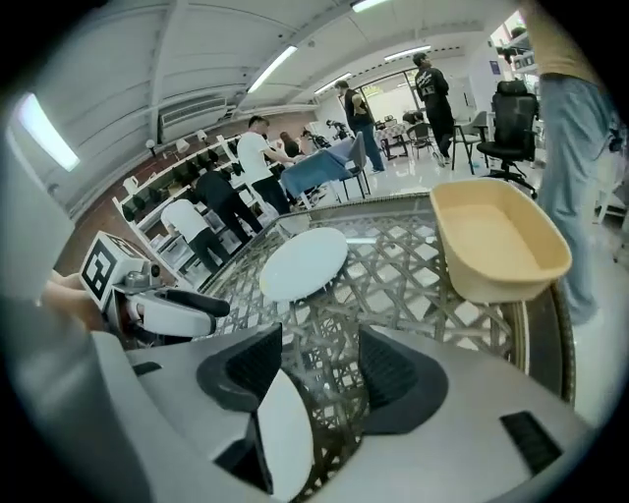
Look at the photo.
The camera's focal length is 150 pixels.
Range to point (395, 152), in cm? 342
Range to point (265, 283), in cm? 23
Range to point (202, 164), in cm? 191
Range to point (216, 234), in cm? 218
